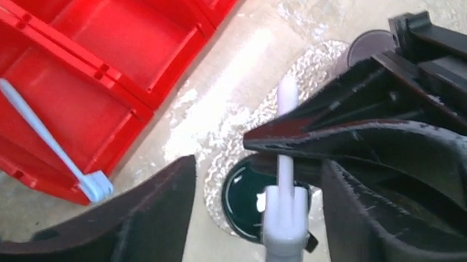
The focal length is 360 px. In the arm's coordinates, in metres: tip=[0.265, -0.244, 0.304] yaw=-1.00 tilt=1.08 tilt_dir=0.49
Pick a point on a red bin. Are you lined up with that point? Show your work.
Red bin: at (115, 20)
Spot straight below the gripper: (249, 169)
Error right in the image ≈ -0.144 m
Error up in the image ≈ 0.191 m
Image right, in the arm's axes = (cos(yaw), sin(yaw)) = (cos(-1.00), sin(-1.00)) = (0.540, -0.841)
Image up, in the arm's axes = (-sin(yaw), cos(yaw)) = (0.841, 0.540)
Move = error right × image right + error up × image up = -0.144 × (0.540, -0.841) + 0.191 × (0.841, 0.540) = (0.083, 0.224) m
New position = tip + move = (0.265, -0.244) + (0.083, 0.224) = (0.348, -0.020) m
Length of the move = √(0.083² + 0.224²) = 0.239 m
Lined up (within 0.02 m)? 0.239 ≥ 0.02, so no
